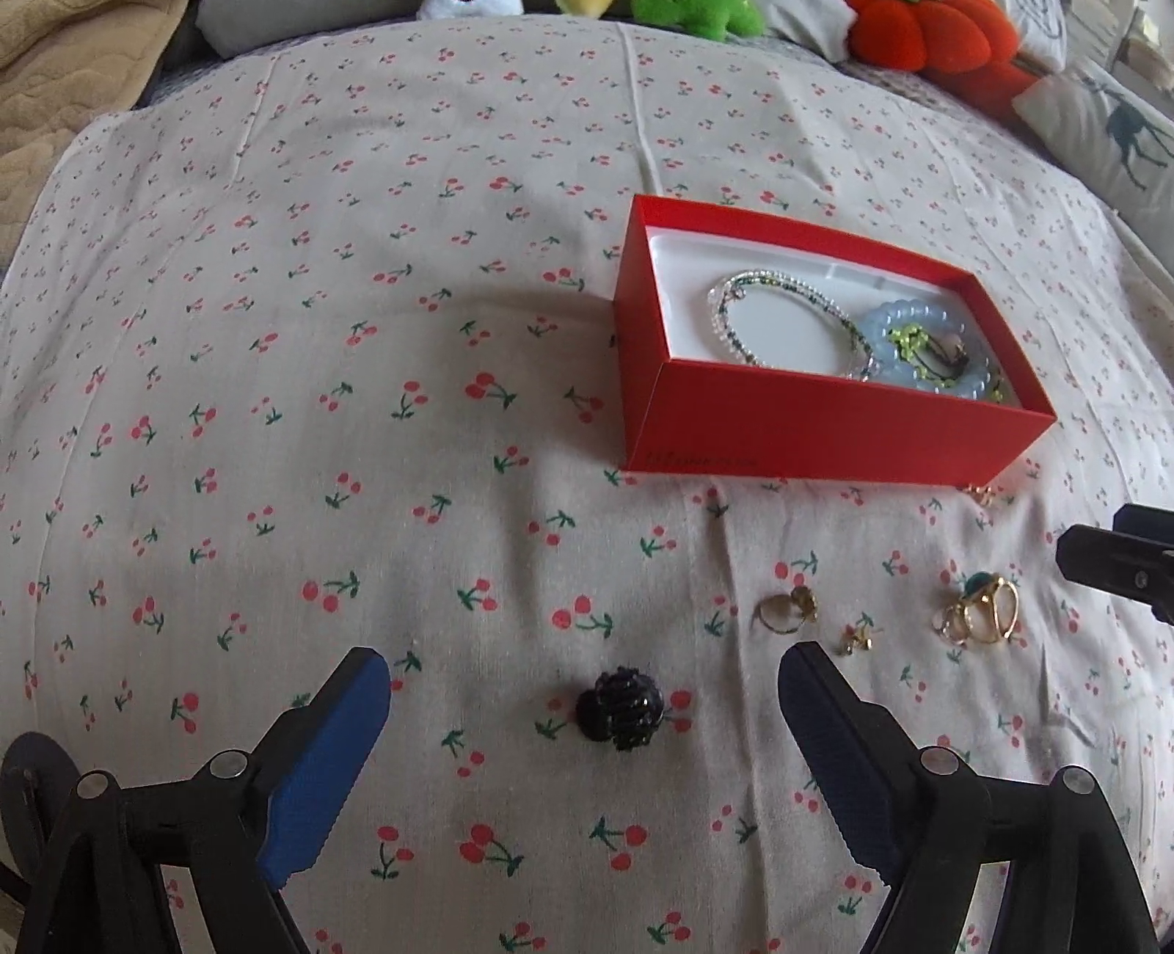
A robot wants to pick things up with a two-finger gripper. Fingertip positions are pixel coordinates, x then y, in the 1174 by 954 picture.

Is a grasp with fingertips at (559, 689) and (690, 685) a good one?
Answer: Yes

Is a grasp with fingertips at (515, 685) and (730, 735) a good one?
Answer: Yes

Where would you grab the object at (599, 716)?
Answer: [[588, 641], [661, 778]]

